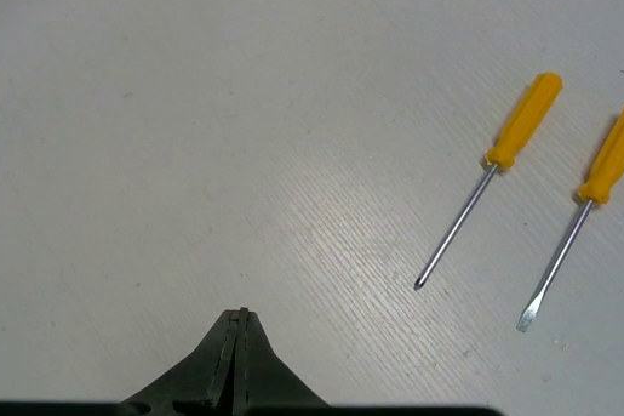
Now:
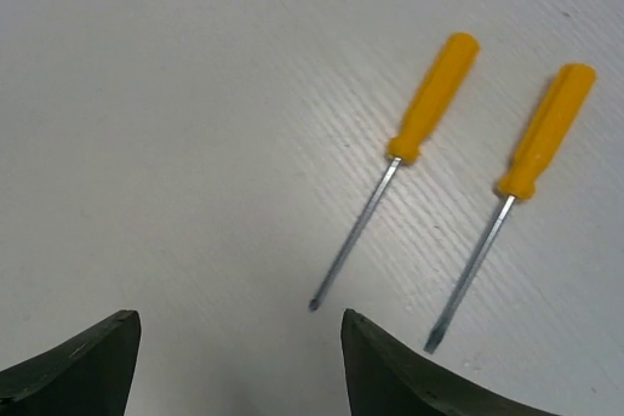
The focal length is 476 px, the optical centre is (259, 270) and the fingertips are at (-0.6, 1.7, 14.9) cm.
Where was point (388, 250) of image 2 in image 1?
[485, 240]
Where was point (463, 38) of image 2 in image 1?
[551, 76]
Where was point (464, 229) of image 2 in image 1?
[548, 227]
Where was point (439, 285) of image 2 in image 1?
[528, 272]
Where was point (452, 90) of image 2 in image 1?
[540, 115]
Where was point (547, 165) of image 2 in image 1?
[620, 177]
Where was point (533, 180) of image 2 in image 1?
[609, 188]
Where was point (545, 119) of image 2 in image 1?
[618, 141]
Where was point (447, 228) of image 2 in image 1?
[534, 225]
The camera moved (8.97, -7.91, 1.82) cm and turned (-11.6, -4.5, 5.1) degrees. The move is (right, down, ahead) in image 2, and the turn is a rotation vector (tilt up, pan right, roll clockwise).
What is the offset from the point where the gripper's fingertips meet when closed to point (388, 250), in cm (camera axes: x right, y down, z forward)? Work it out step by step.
Same point in image 1: (485, 240)
Lens distortion: small
With the camera's turn undone = (485, 240) rotated by (11.6, 4.5, -5.1) degrees = (535, 113)
Disparity in x = 535 - 388 = 147 px
Pixels from centre = 535 - 259 = 276 px
Depth = (focal length * move right - pixels from centre * move ahead) / disparity = (476 * 8.97 - 276 * 1.82) / 147 = (4269.72 - 502.32) / 147 = 3767.4 / 147 = 25.6 cm
Right of the camera = (x - centre x) * depth / focal length = (388 - 259) * 25.6 / 476 = 6.9 cm
Down from the camera = (y - centre y) * depth / focal length = (250 - 270) * 25.6 / 476 = -1.1 cm
Offset = (right, down, depth) - fingertips = (6.9, -1.1, 25.6) - (-0.6, 1.7, 14.9) = (7.5, -2.8, 10.7) cm
Would the fingertips close on that exact spot? no
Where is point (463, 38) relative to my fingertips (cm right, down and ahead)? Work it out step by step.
Same point in image 1: (551, 76)
Lens distortion: small
With the camera's turn undone = (551, 76) rotated by (11.6, 4.5, -5.1) degrees = (620, -98)
Disparity in x = 620 - 463 = 157 px
Pixels from centre = 620 - 259 = 361 px
Depth = (focal length * move right - pixels from centre * move ahead) / disparity = (476 * 8.97 - 361 * 1.82) / 157 = (4269.72 - 657.02) / 157 = 3612.7 / 157 = 23.0 cm
Right of the camera: about 10.0 cm
Down from the camera: about -11.4 cm
Offset = (right, down, depth) - fingertips = (10.0, -11.4, 23.0) - (-0.6, 1.7, 14.9) = (10.6, -13.1, 8.1) cm
Would the fingertips close on that exact spot? no
